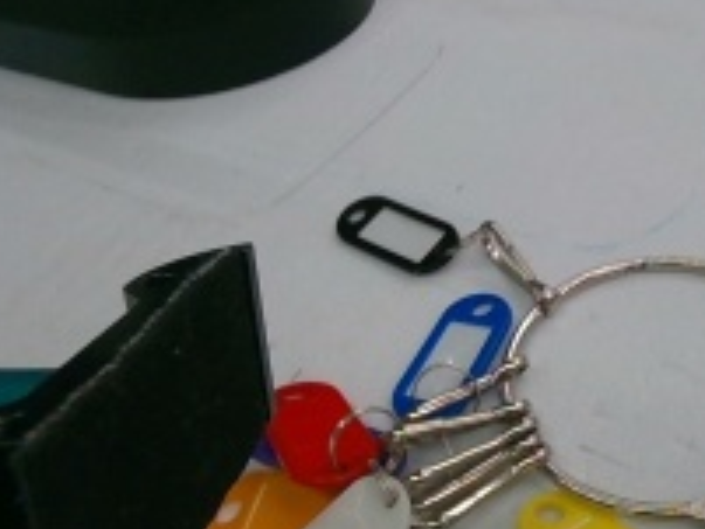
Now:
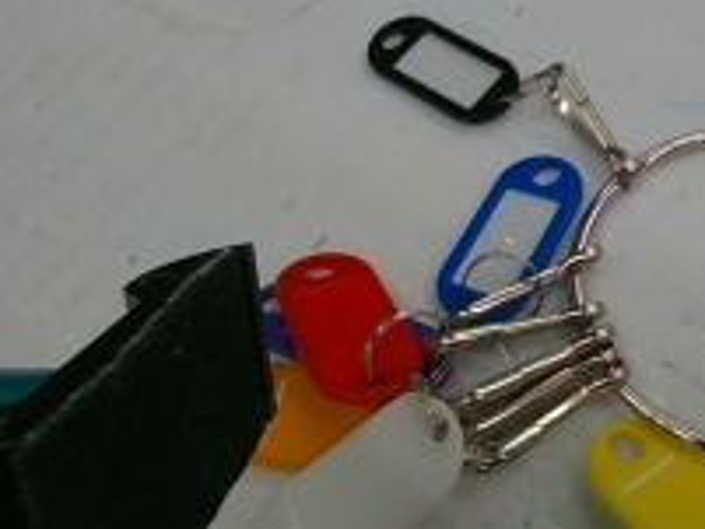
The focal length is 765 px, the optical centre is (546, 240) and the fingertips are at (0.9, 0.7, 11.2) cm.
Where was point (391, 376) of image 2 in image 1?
[352, 463]
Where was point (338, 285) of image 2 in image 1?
[310, 404]
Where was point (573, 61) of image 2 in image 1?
[502, 220]
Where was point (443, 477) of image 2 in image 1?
out of view
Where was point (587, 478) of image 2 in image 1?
out of view
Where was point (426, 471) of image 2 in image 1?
out of view
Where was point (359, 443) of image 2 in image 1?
[324, 522]
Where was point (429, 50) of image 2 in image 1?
[386, 221]
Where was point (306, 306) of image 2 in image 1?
[284, 421]
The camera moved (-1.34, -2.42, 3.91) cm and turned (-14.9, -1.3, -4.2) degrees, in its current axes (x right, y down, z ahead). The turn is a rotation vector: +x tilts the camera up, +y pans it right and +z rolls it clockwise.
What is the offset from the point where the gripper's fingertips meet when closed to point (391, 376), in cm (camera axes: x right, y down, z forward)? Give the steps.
In image 1: (352, 463)
Lens distortion: small
With the camera's turn undone = (352, 463) rotated by (14.9, 1.3, 4.2) degrees = (369, 244)
Shift in y = 244 − 376 = -132 px
Pixels from centre = 244 − 240 = 4 px
Depth = (focal length × move down − pixels from centre × move ahead) ÷ shift = (765 × (-2.42) − 4 × 3.91) ÷ (-132) = (-1851.3 − 15.64) ÷ (-132) = -1866.94 ÷ (-132) = 14.1 cm
Right of the camera = (x − centre x) × depth ÷ focal length = (391 − 546) × 14.1 ÷ 765 = -2.9 cm
Down from the camera = (y − centre y) × depth ÷ focal length = (376 − 240) × 14.1 ÷ 765 = 2.5 cm
From the fingertips = (right, down, depth) − fingertips = (-2.9, 2.5, 14.1) − (0.9, 0.7, 11.2) = (-3.8, 1.8, 2.9) cm
Is that point where the fingertips would close? no
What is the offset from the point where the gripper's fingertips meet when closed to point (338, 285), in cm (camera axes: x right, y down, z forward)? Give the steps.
In image 1: (310, 404)
Lens distortion: small
With the camera's turn undone = (310, 404) rotated by (14.9, 1.3, 4.2) degrees = (329, 186)
Shift in y = 186 − 285 = -99 px
Pixels from centre = 186 − 240 = -54 px
Depth = (focal length × move down − pixels from centre × move ahead) ÷ shift = (765 × (-2.42) − (-54) × 3.91) ÷ (-99) = (-1851.3 − (-211.14)) ÷ (-99) = -1640.16 ÷ (-99) = 16.6 cm
Right of the camera = (x − centre x) × depth ÷ focal length = (338 − 546) × 16.6 ÷ 765 = -4.5 cm
Down from the camera = (y − centre y) × depth ÷ focal length = (285 − 240) × 16.6 ÷ 765 = 1.0 cm
From the fingertips = (right, down, depth) − fingertips = (-4.5, 1.0, 16.6) − (0.9, 0.7, 11.2) = (-5.4, 0.3, 5.4) cm
Is that point where the fingertips would close? no
